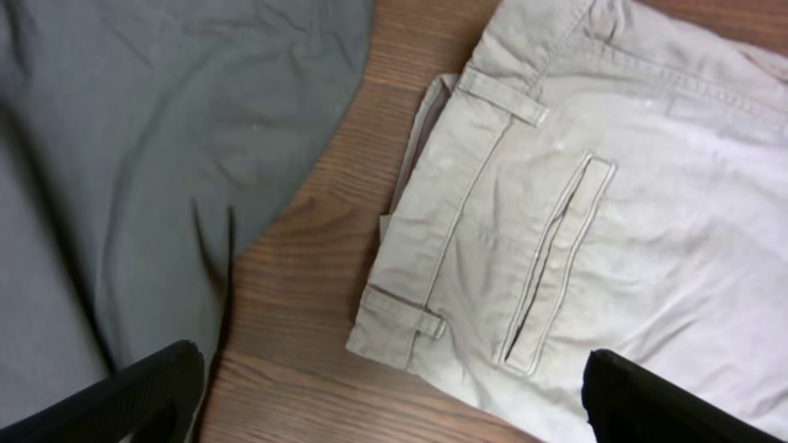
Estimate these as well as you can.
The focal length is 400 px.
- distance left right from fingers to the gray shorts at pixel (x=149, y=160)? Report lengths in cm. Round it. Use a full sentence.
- Taken left-right from the claw, the gray shorts at pixel (x=149, y=160) is located 16 cm left.
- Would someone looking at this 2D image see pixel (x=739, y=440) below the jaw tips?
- Yes.
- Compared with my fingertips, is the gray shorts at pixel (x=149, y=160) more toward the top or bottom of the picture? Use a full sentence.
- The gray shorts at pixel (x=149, y=160) is nearer the top of the picture than the fingertips.
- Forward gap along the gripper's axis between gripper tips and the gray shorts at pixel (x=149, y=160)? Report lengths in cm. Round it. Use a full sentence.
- The axial distance from the jaws to the gray shorts at pixel (x=149, y=160) is 18 cm.
